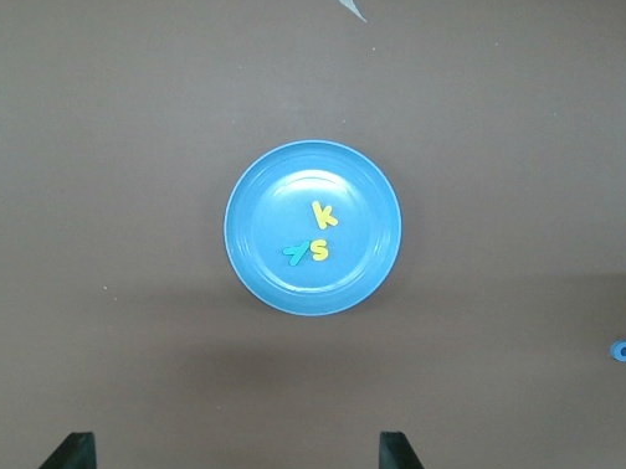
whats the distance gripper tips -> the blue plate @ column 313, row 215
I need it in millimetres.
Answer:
410
